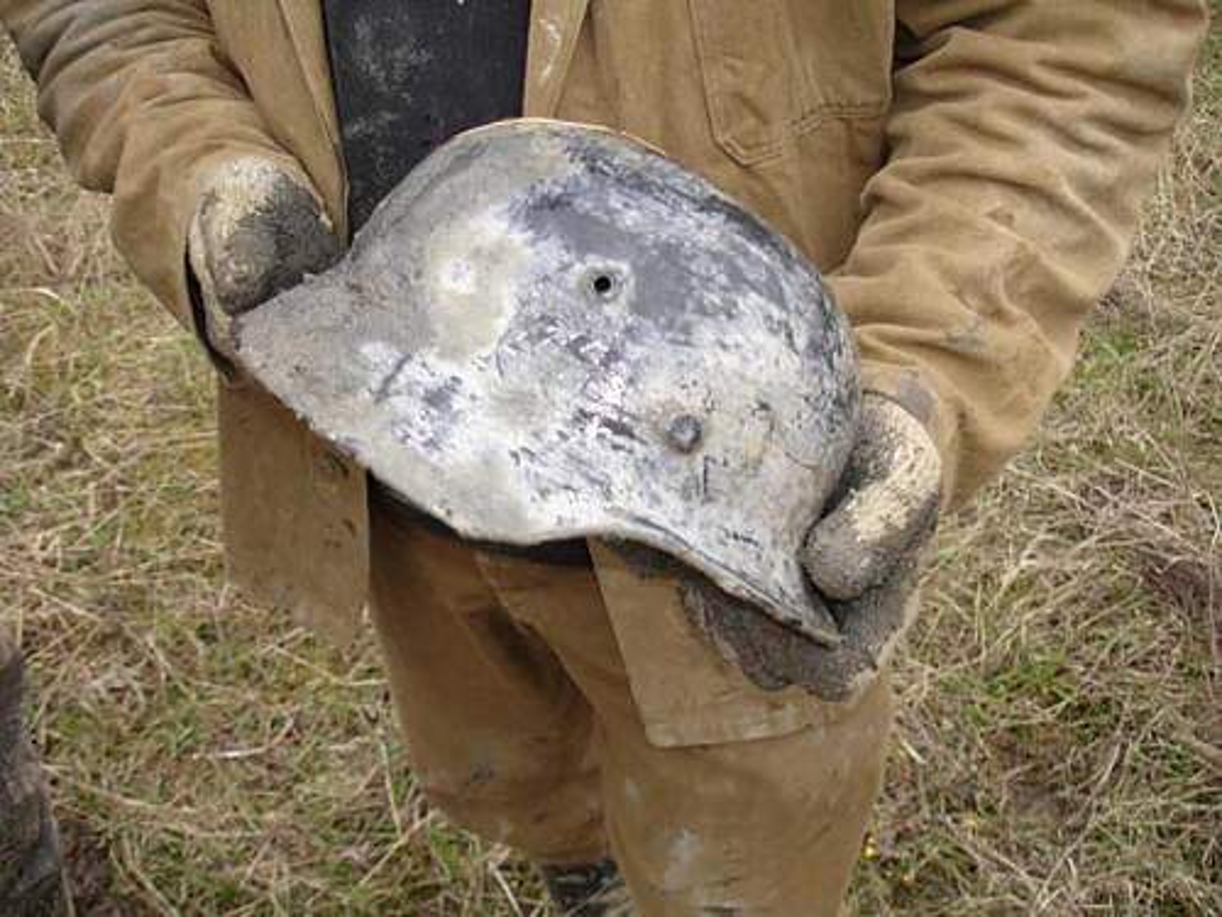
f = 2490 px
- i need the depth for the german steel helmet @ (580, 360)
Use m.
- 1.153 metres
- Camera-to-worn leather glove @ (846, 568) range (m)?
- 1.112 metres
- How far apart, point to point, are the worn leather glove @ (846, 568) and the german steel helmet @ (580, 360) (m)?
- 0.158 metres
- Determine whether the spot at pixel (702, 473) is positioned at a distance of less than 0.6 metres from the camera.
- no
